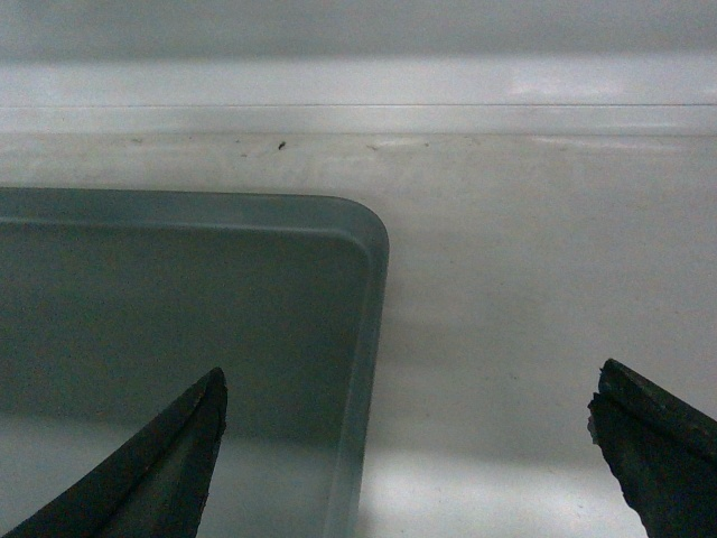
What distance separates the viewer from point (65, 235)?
239mm

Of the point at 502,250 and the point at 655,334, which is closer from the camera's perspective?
the point at 655,334

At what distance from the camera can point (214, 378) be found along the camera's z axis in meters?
0.093

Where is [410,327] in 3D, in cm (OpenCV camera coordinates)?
(1.9, 2.1, 18.7)

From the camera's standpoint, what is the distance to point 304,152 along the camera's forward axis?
0.279 m

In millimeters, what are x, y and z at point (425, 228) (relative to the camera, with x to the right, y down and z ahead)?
(30, -25, 227)

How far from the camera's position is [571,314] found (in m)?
0.186

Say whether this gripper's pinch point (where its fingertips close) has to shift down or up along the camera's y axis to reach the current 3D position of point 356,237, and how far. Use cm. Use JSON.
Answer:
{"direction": "up", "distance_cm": 4.2}

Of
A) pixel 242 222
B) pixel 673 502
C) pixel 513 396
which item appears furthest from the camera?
pixel 242 222

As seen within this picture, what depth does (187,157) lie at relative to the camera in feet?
0.943

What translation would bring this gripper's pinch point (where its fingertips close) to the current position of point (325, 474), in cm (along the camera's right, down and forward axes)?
(-2.2, 4.1, 4.2)

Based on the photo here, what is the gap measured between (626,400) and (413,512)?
0.081 metres

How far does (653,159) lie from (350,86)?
181 mm

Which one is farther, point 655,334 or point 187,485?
point 655,334

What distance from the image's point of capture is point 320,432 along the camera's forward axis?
0.505 feet

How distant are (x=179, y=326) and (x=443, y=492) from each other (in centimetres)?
12.5

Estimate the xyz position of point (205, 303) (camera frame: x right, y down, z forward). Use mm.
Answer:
(-71, 12, 199)

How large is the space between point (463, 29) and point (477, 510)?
0.766 ft

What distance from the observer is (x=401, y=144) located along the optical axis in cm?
27.8

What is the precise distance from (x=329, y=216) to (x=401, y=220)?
0.038 meters

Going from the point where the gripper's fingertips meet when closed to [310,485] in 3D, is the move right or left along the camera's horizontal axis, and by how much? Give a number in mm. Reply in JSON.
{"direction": "left", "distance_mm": 26}

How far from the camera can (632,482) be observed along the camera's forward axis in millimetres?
86

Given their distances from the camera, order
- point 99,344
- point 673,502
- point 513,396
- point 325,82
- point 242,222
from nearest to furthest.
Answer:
1. point 673,502
2. point 513,396
3. point 99,344
4. point 242,222
5. point 325,82

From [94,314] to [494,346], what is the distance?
0.175 m

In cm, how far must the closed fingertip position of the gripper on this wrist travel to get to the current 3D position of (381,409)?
6.7

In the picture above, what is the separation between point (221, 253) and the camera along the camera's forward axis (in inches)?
8.63

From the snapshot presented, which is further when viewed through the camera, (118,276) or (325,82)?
(325,82)
